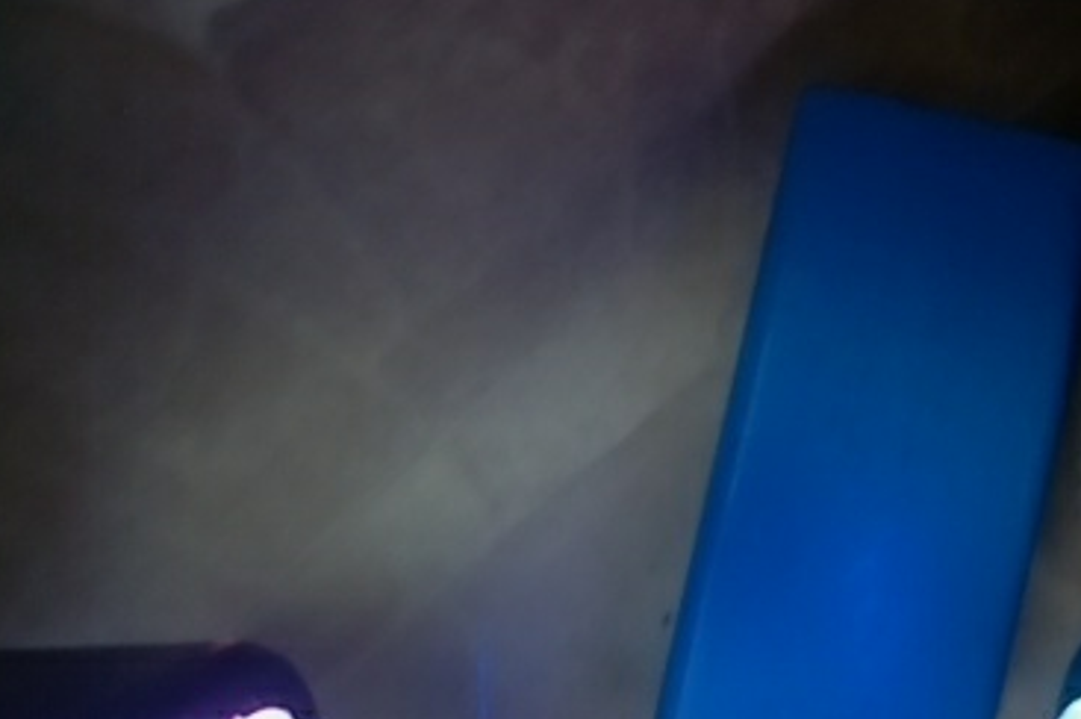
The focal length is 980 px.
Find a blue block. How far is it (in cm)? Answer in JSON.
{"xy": [891, 449], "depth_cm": 8.9}
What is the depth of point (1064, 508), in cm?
10.0
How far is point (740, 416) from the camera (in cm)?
9.0
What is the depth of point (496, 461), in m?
0.10
